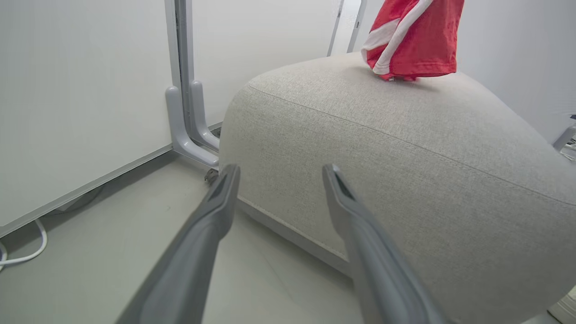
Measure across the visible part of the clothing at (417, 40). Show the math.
Real span ≈ 14.7 cm
Edges: (366, 40), (456, 40)
Span in pixels = 456 - 366 = 90 px
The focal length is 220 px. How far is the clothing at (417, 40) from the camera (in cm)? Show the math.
Depth = focal length × real span / span in pixels = 220 × 14.7 / 90 = 35.9 cm
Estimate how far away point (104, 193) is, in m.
0.539
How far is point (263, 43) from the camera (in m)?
0.829
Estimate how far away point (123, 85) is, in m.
0.449
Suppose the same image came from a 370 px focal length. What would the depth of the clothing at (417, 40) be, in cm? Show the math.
Depth = focal length × real span / span in pixels = 370 × 14.7 / 90 = 60.4 cm
